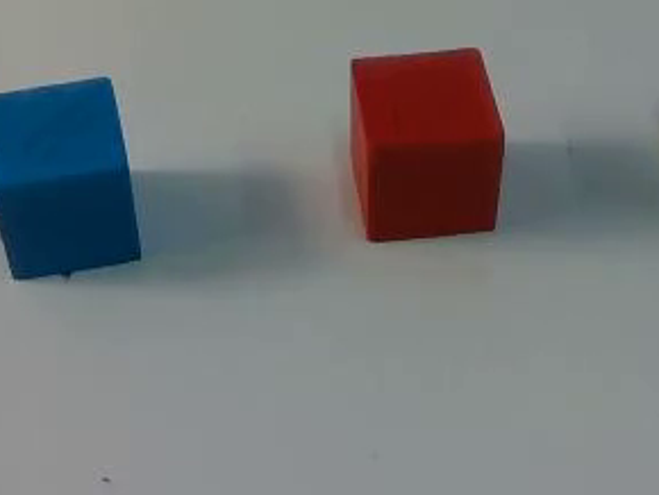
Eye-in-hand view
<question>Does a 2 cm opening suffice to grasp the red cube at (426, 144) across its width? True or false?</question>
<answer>False</answer>
